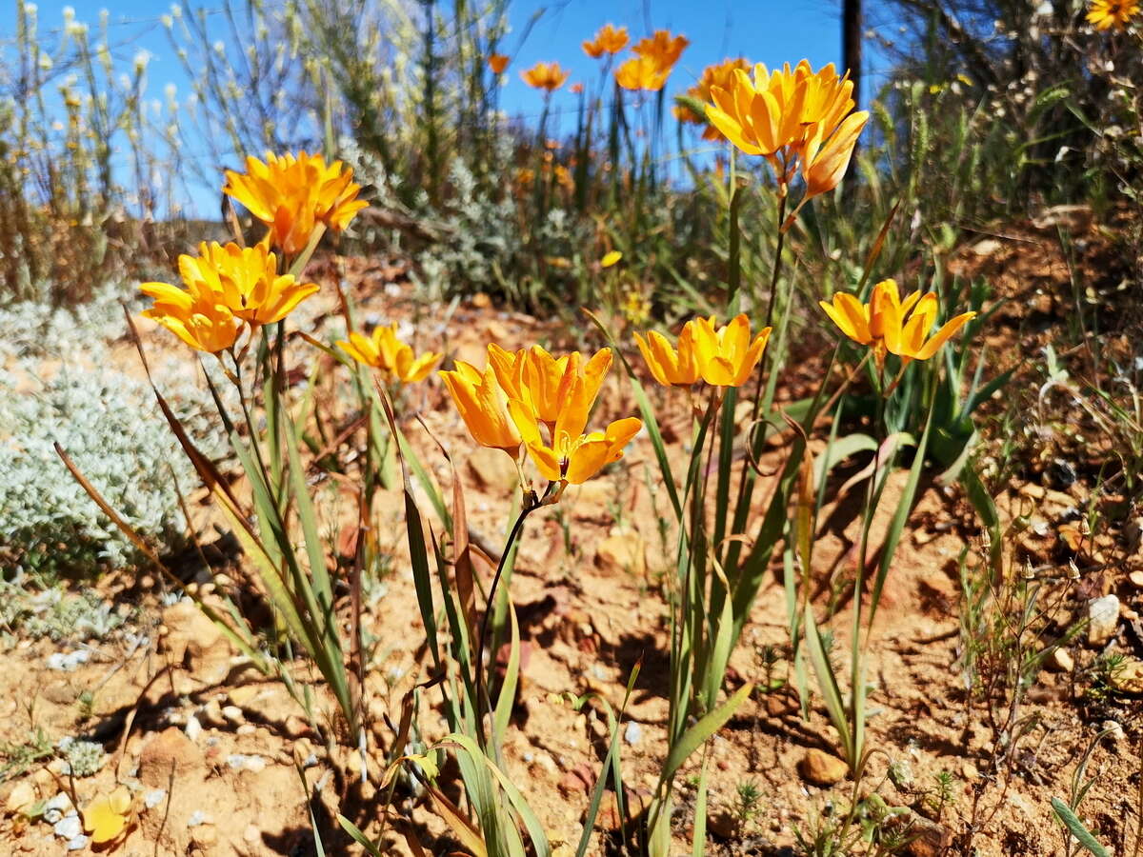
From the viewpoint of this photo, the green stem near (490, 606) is eleven inches away.
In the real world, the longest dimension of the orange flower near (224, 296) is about three inches.
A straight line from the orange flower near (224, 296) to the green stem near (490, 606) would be seven inches long.
